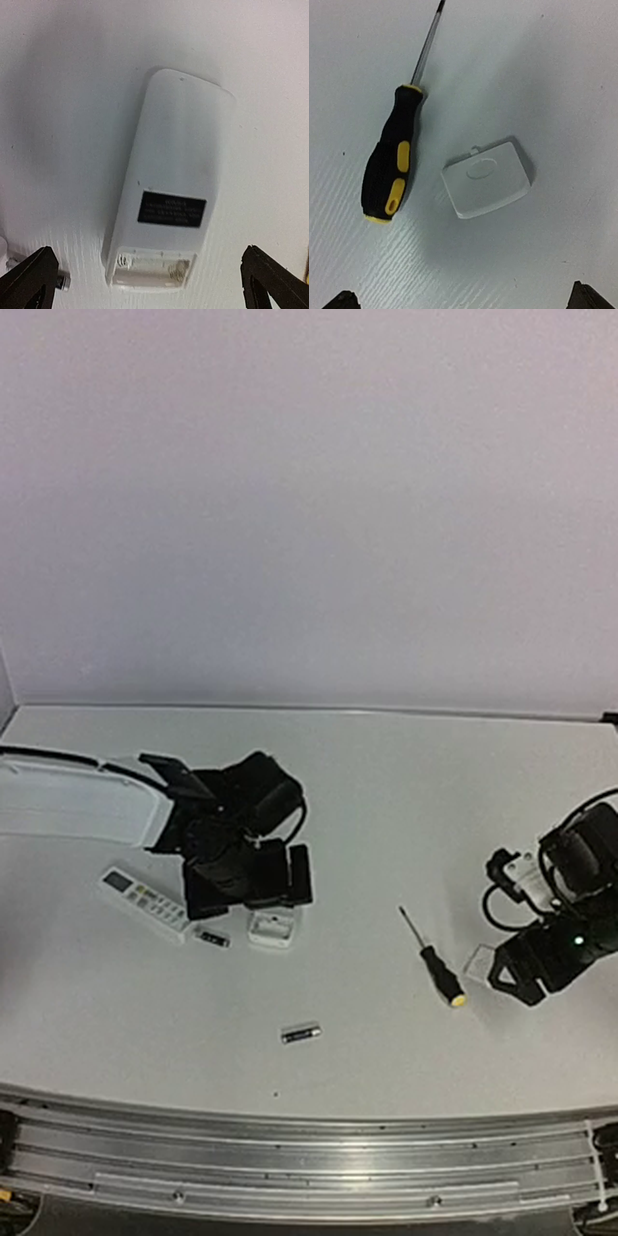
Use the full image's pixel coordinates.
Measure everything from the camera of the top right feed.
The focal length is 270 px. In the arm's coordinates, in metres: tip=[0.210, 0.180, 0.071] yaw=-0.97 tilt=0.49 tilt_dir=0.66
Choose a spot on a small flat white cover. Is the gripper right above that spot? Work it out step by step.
Small flat white cover: pixel (485, 179)
Going straight down, the gripper lands at: (466, 252)
Gap right in the image ~ 0.013 m
Gap up in the image ~ 0.048 m
Image right, in the arm's axes = (cos(yaw), sin(yaw)) = (cos(-0.97), sin(-0.97)) = (0.565, -0.825)
Image up, in the arm's axes = (-sin(yaw), cos(yaw)) = (0.825, 0.565)
Move = gap right * image right + gap up * image up = 0.013 * (0.565, -0.825) + 0.048 * (0.825, 0.565) = (0.047, 0.016) m
Goal = tip + move = (0.210, 0.180) + (0.047, 0.016) = (0.257, 0.196) m
Distance to move = sqrt(0.047**2 + 0.016**2) = 0.050 m
Lined up (within 0.02 m)? 0.050 >= 0.02, so no
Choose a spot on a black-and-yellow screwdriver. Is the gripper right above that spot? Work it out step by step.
Black-and-yellow screwdriver: pixel (394, 160)
Going straight down, the gripper lands at: (466, 252)
Gap right in the image ~ -0.038 m
Gap up in the image ~ 0.059 m
Image right, in the arm's axes = (cos(yaw), sin(yaw)) = (cos(-0.97), sin(-0.97)) = (0.565, -0.825)
Image up, in the arm's axes = (-sin(yaw), cos(yaw)) = (0.825, 0.565)
Move = gap right * image right + gap up * image up = -0.038 * (0.565, -0.825) + 0.059 * (0.825, 0.565) = (0.027, 0.065) m
Goal = tip + move = (0.210, 0.180) + (0.027, 0.065) = (0.237, 0.245) m
Distance to move = sqrt(0.027**2 + 0.065**2) = 0.070 m
Lined up (within 0.02 m)? 0.070 >= 0.02, so no
